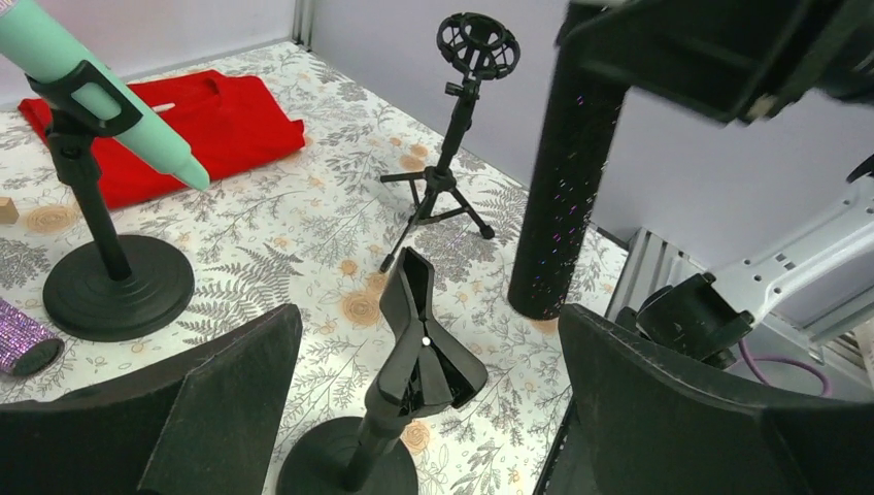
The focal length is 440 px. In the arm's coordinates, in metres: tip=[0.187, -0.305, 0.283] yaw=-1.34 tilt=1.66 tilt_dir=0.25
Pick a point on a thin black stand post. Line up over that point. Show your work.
Thin black stand post: pixel (120, 284)
Where the gripper would land: (398, 378)
Offset right in the image ≈ -0.215 m
Offset up in the image ≈ 0.160 m
Image right, in the arm's axes = (cos(yaw), sin(yaw)) = (cos(-1.34), sin(-1.34)) = (0.229, -0.973)
Image up, in the arm's axes = (-sin(yaw), cos(yaw)) = (0.973, 0.229)
Move = offset right × image right + offset up × image up = -0.215 × (0.229, -0.973) + 0.160 × (0.973, 0.229) = (0.106, 0.246) m
New position = tip + move = (0.187, -0.305) + (0.106, 0.246) = (0.293, -0.059) m
Distance to move = √(0.106² + 0.246²) = 0.268 m
Lined up before the move (within 0.02 m)? 0.268 ≥ 0.02, so no
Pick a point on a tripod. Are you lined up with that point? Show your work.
Tripod: pixel (477, 45)
Where the gripper would land: (398, 378)
Offset right in the image ≈ 0.059 m
Offset up in the image ≈ 0.398 m
Image right, in the arm's axes = (cos(yaw), sin(yaw)) = (cos(-1.34), sin(-1.34)) = (0.229, -0.973)
Image up, in the arm's axes = (-sin(yaw), cos(yaw)) = (0.973, 0.229)
Move = offset right × image right + offset up × image up = 0.059 × (0.229, -0.973) + 0.398 × (0.973, 0.229) = (0.401, 0.034) m
New position = tip + move = (0.187, -0.305) + (0.401, 0.034) = (0.588, -0.271) m
Distance to move = √(0.401² + 0.034²) = 0.402 m
Lined up (within 0.02 m)? 0.402 ≥ 0.02, so no
